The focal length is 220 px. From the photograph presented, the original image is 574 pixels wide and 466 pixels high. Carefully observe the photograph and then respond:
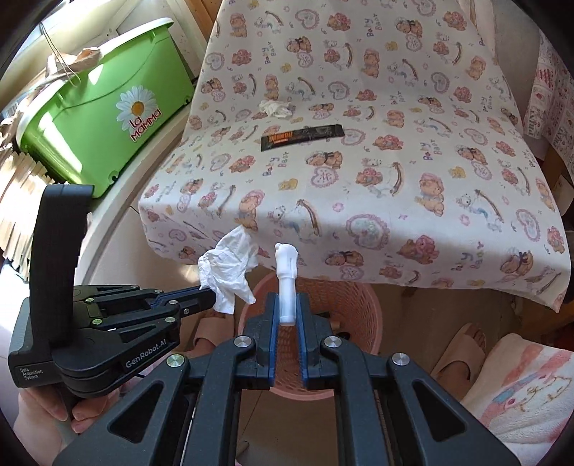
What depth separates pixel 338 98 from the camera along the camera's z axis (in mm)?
280

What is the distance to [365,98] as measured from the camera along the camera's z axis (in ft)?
0.861

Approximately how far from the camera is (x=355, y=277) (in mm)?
221

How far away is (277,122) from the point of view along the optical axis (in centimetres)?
28.5

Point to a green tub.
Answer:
(104, 115)

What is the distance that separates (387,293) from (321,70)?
510 millimetres

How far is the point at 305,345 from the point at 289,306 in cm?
3.8

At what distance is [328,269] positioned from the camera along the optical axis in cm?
22.0

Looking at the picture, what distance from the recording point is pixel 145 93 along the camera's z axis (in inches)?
12.96

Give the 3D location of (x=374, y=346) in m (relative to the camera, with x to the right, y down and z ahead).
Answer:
(0.131, 0.157, 0.284)

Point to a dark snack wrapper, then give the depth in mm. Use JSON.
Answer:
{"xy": [303, 137], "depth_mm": 235}

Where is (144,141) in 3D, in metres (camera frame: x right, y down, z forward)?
(-0.322, -0.226, 0.383)

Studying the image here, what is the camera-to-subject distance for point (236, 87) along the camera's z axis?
0.309 meters

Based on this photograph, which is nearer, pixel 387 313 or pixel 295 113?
pixel 295 113

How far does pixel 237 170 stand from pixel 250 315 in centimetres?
25.9

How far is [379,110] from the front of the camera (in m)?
0.237

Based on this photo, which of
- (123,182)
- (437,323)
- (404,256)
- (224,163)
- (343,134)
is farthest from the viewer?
(437,323)

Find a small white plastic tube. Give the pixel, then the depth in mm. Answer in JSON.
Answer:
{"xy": [286, 283], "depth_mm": 128}

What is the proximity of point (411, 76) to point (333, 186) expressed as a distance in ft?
0.812

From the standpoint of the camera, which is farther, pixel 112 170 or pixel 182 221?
pixel 112 170
